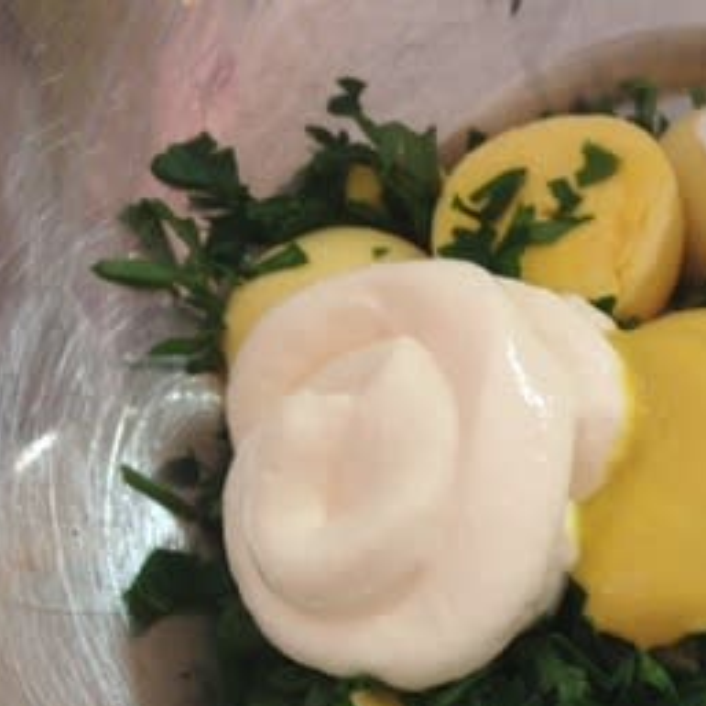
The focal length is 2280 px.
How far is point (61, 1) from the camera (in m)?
0.332
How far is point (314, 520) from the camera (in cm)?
28.1
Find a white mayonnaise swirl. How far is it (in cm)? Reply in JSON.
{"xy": [416, 465], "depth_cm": 27.6}
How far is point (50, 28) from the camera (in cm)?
33.0
